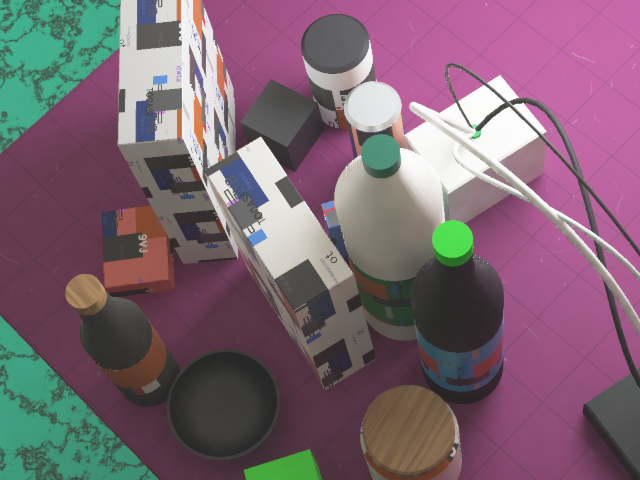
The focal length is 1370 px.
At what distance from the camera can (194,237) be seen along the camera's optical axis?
130.9 centimetres

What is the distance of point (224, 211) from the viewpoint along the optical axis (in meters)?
1.203

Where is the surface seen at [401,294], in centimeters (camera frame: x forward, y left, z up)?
(119.6, -7.1, -4.7)

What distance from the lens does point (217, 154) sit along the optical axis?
1293mm

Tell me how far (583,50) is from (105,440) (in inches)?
43.47

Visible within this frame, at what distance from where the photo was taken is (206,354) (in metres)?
1.297

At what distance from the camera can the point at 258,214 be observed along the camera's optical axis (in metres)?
1.137

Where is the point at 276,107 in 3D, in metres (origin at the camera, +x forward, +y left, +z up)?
(1.361, 0.043, 0.131)

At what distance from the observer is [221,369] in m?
1.308

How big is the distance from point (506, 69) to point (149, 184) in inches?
16.54

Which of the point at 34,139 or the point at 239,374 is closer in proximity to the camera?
the point at 239,374

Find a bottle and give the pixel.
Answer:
[388, 228]

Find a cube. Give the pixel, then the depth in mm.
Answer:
(284, 123), 1353 mm

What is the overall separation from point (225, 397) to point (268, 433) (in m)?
0.067

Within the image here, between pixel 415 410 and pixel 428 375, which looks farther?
pixel 428 375

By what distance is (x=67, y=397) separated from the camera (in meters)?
2.210

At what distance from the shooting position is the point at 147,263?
1.341 metres

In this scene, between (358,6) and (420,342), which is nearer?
(420,342)

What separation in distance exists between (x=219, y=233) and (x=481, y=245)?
0.837 ft
